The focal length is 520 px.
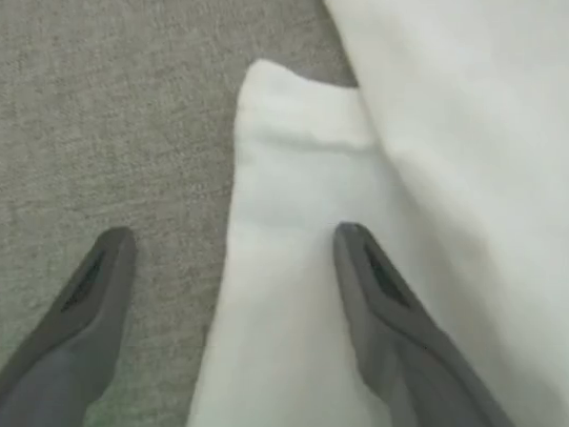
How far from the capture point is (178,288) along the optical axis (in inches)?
4.29

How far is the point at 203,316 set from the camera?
107 mm

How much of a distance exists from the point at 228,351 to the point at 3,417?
4.7cm

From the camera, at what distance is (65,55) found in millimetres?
130

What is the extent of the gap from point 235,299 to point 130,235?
1.03 inches

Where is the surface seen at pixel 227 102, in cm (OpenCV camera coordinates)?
(-1.4, -2.6, 12.2)

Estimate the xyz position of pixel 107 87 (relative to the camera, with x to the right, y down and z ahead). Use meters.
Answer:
(-0.045, -0.032, 0.126)

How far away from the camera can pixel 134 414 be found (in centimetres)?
10.1

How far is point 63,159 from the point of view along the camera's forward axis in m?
0.120

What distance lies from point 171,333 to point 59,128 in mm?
59

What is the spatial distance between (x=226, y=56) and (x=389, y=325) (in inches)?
2.96

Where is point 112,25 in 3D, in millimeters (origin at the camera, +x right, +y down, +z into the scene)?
(-46, -50, 132)

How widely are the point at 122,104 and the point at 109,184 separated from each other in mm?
21

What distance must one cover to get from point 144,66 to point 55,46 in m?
0.027

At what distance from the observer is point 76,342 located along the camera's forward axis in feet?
0.260

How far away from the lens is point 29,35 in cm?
13.3

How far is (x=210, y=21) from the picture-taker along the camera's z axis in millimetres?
130

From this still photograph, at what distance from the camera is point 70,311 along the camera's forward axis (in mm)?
85
